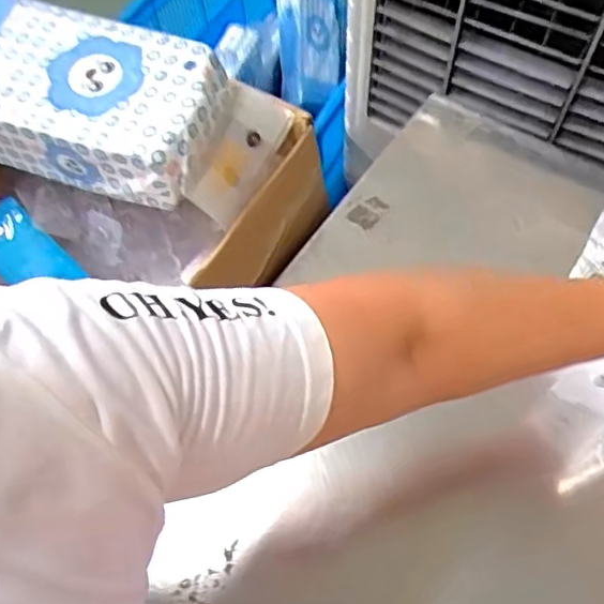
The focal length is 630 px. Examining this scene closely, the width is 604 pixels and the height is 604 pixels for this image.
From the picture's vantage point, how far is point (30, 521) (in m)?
0.205

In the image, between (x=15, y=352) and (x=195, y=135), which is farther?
(x=195, y=135)

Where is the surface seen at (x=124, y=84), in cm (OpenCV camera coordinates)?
(-18.1, -22.2, 65.2)

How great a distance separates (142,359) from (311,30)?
176.5 centimetres

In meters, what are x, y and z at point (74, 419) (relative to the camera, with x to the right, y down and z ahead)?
(-0.078, 0.040, 0.213)

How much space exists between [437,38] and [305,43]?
0.946 metres

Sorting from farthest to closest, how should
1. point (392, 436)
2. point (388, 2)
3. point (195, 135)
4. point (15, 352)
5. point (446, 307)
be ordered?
point (388, 2) → point (392, 436) → point (195, 135) → point (446, 307) → point (15, 352)

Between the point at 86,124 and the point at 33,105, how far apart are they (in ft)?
0.207

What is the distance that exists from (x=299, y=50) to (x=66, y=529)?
1.847 metres

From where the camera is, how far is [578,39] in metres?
0.869

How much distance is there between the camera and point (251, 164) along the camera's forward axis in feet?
2.305

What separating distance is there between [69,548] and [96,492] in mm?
22

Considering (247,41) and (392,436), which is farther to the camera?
(247,41)

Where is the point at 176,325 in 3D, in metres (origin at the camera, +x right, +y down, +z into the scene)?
(-0.053, 0.010, 0.263)

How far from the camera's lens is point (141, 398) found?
236mm

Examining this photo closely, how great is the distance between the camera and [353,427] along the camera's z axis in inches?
14.27

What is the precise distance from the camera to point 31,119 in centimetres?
62.9

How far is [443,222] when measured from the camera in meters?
0.743

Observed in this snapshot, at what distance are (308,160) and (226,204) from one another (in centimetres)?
10.8

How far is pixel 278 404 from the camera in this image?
0.922 ft

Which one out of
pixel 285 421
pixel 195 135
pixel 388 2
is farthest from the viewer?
pixel 388 2

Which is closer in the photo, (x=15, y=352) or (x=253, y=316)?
(x=15, y=352)

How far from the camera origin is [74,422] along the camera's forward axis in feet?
0.696
